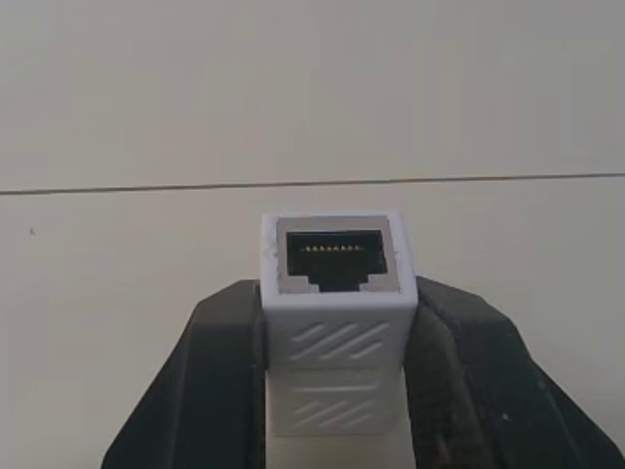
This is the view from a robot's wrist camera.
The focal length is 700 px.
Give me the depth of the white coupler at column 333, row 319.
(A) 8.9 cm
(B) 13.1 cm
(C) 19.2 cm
A
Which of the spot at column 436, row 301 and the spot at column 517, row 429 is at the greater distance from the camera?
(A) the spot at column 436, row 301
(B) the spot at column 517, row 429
A
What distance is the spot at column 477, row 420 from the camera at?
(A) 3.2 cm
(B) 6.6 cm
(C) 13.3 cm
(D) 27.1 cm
B
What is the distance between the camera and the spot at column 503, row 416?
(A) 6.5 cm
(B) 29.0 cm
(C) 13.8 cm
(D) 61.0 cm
A
